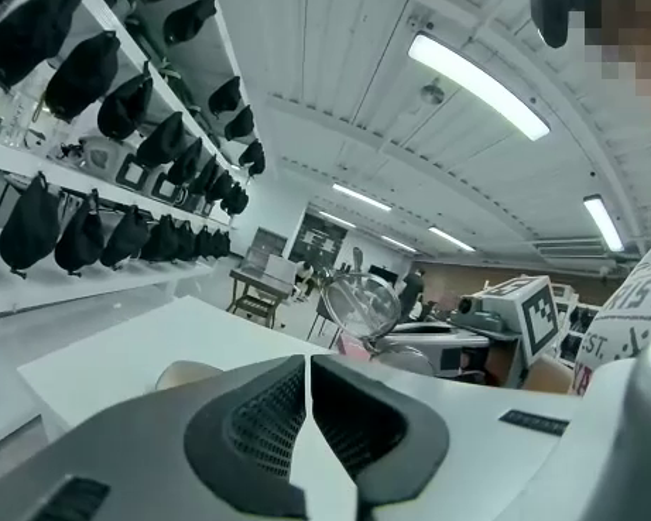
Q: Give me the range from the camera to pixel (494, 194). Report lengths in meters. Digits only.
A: 2.63
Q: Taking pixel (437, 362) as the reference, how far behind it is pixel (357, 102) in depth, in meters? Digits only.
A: 1.92
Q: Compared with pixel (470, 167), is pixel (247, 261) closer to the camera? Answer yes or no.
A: no
